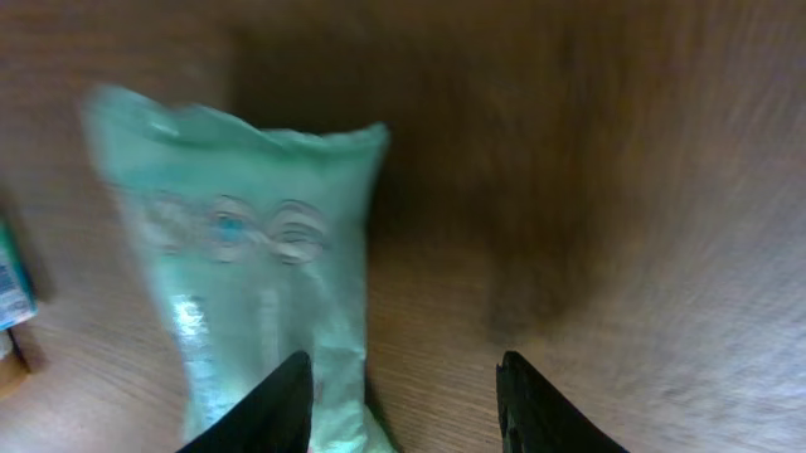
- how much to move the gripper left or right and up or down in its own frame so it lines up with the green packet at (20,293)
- 0.232 metres left, 0.070 metres down
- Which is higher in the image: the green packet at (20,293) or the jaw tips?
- the green packet at (20,293)
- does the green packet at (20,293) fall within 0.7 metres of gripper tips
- yes
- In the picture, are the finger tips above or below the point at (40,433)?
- above
